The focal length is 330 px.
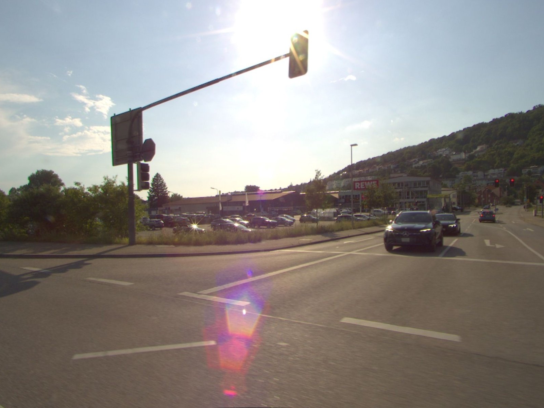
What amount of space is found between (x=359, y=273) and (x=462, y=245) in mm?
10892

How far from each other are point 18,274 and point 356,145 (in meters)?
29.6

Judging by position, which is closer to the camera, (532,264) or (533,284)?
(533,284)

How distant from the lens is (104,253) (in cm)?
1121

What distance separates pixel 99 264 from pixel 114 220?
6.90 meters

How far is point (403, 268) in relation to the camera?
9.51 meters

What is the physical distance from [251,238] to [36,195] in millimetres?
10656

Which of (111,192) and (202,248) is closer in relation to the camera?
(202,248)

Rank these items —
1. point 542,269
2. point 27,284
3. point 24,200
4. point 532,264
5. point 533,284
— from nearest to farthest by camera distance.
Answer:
point 27,284 → point 533,284 → point 542,269 → point 532,264 → point 24,200

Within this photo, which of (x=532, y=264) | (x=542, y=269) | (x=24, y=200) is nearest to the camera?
(x=542, y=269)

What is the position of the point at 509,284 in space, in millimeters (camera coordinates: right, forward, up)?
(5118, 7493, -1661)

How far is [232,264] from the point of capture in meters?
9.92

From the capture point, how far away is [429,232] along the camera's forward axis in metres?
13.5

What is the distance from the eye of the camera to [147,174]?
45.1 feet

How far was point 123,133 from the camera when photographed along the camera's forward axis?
48.3 feet

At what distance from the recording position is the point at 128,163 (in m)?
13.9

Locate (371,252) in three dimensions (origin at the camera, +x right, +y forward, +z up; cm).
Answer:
(398, 1369, -189)

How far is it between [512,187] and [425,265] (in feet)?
195

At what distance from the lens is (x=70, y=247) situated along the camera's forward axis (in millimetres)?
12249

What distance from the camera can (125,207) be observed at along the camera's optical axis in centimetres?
1573

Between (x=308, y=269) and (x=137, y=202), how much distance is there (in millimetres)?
10533

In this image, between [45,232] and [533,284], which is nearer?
[533,284]

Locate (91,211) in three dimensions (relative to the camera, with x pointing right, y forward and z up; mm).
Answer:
(-8807, 15785, -364)
